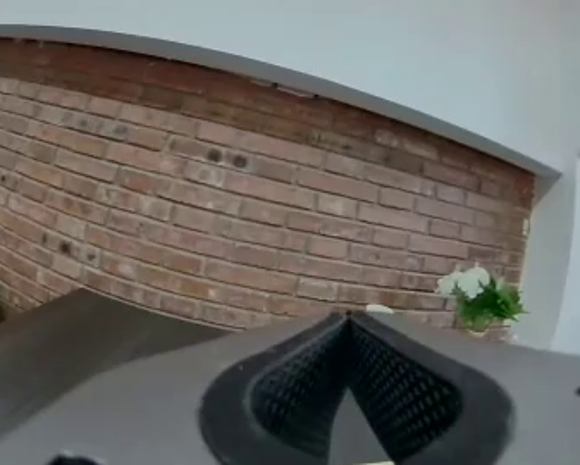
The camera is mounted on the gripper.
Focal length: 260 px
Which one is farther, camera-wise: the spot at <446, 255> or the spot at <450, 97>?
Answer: The spot at <446, 255>
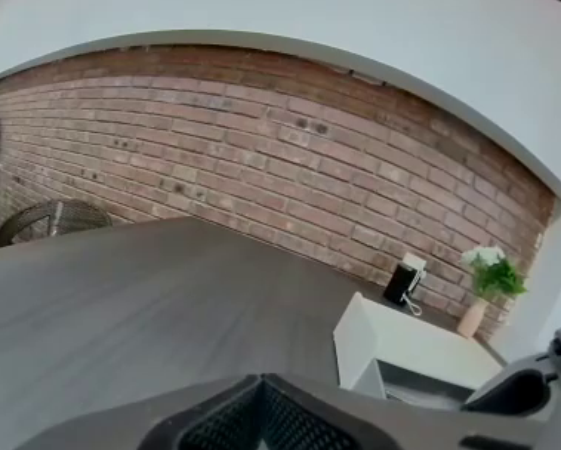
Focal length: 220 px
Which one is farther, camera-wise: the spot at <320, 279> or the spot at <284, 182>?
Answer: The spot at <284, 182>
